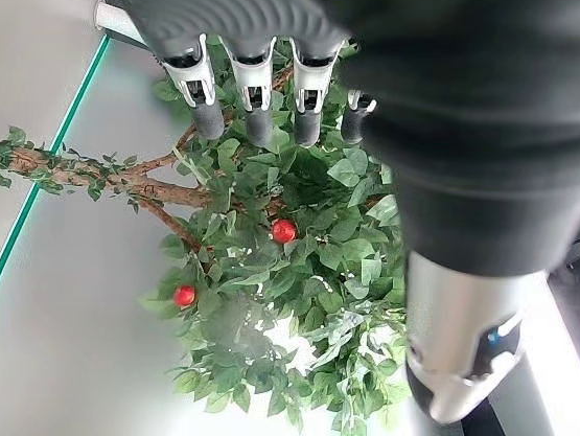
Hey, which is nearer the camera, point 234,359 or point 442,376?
point 442,376

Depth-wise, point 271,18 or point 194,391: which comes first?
point 271,18

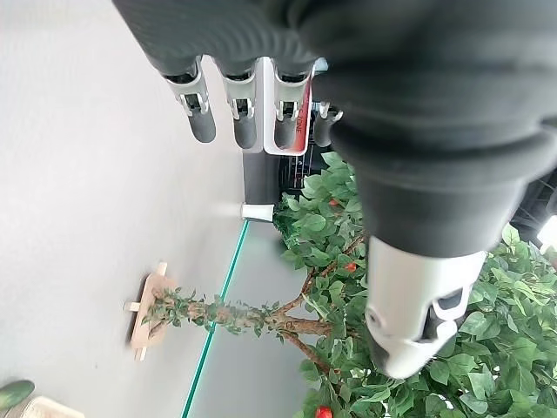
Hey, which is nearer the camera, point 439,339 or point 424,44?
point 424,44

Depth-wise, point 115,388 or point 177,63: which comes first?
point 177,63

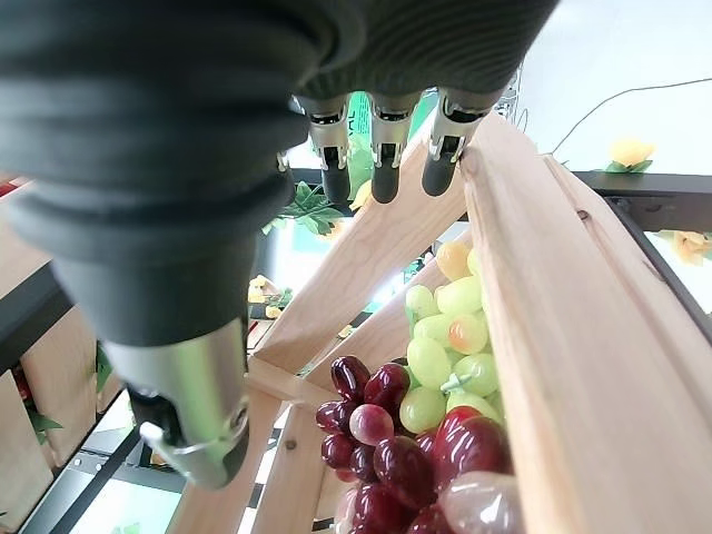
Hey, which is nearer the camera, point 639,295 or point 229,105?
point 229,105

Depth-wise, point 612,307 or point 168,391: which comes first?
point 168,391

